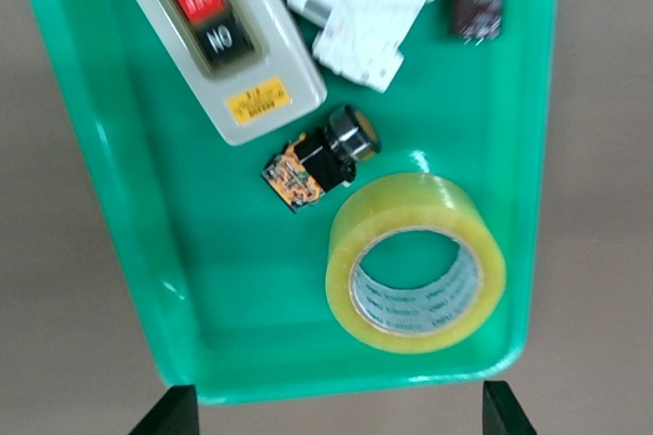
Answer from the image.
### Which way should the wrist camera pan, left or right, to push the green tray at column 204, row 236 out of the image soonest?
right

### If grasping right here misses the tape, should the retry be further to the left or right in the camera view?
right

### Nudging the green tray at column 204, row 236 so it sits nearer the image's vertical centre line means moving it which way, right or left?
right

